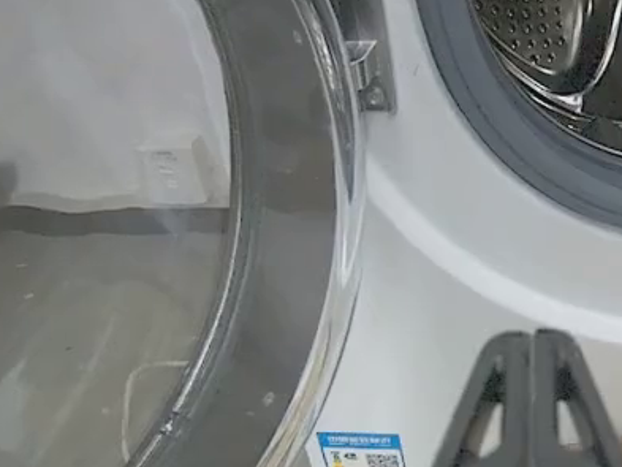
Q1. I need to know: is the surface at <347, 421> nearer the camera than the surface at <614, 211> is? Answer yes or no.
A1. no

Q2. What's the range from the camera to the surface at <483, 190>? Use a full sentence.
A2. The surface at <483, 190> appears at a camera distance of 49.6 centimetres.

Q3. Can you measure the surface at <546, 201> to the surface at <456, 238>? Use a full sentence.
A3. The distance separating the surface at <546, 201> and the surface at <456, 238> is roughly 6.6 centimetres.

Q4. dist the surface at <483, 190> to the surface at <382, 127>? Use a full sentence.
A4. Going straight from the surface at <483, 190> to the surface at <382, 127> covers 7.4 centimetres.

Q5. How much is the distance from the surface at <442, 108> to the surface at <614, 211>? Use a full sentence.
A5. The Euclidean distance from the surface at <442, 108> to the surface at <614, 211> measures 12.7 centimetres.

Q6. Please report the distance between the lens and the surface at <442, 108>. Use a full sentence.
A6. The distance from the camera to the surface at <442, 108> is 47.7 centimetres.

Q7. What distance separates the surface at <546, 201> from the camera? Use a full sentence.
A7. The surface at <546, 201> appears at a camera distance of 48.6 centimetres.

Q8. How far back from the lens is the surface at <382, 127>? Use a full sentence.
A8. The distance between the lens and the surface at <382, 127> is 49.3 centimetres.

